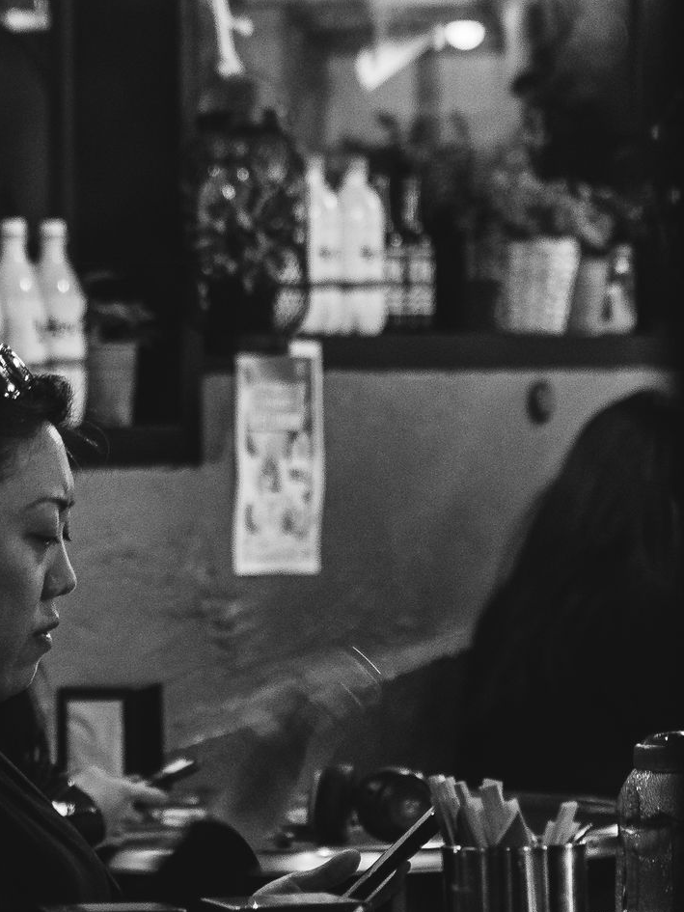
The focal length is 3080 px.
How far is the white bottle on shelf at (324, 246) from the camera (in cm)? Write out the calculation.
Endpoints: (322, 159), (316, 336)
True size ~ 37.5 cm
Size in the image = sqrt((322 - 316)**2 + (336 - 159)**2) = 177 px
Depth = focal length * true size / size in the image = 3080 * 37.5 / 177 = 652.5 cm
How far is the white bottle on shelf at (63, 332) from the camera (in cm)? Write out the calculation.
Endpoints: (53, 218), (76, 421)
True size ~ 38.7 cm
Size in the image = sqrt((76 - 53)**2 + (421 - 218)**2) = 204 px
Depth = focal length * true size / size in the image = 3080 * 38.7 / 204 = 584.3 cm
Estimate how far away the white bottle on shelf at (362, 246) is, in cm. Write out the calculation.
Endpoints: (359, 157), (368, 335)
True size ~ 38.0 cm
Size in the image = sqrt((368 - 359)**2 + (335 - 157)**2) = 178 px
Depth = focal length * true size / size in the image = 3080 * 38.0 / 178 = 657.5 cm
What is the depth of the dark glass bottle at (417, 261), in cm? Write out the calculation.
Endpoints: (416, 174), (411, 330)
True size ~ 34.3 cm
Size in the image = sqrt((416 - 411)**2 + (330 - 174)**2) = 156 px
Depth = focal length * true size / size in the image = 3080 * 34.3 / 156 = 677.2 cm
